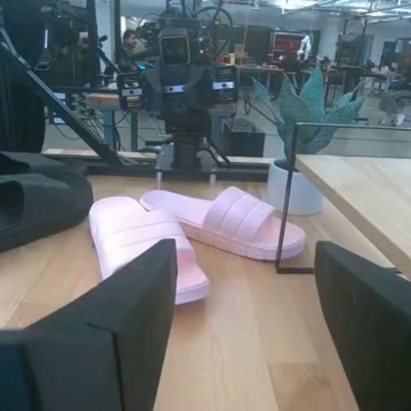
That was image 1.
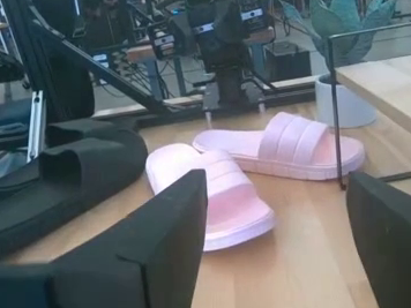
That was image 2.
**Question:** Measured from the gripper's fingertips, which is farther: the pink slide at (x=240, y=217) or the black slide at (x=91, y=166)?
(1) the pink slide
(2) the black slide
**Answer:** 2

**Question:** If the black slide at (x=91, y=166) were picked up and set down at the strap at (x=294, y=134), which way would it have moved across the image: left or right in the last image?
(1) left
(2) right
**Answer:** 2

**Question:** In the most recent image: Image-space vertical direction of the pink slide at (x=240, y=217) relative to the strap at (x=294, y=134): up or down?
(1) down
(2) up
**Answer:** 1

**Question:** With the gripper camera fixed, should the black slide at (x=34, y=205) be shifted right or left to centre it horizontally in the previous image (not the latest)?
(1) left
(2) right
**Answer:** 2

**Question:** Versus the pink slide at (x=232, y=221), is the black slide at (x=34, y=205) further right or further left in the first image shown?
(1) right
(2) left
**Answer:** 2

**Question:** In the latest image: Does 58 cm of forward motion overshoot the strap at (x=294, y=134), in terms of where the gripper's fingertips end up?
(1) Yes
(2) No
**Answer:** 1

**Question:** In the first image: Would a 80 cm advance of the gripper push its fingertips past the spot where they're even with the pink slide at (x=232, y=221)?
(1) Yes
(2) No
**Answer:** 1

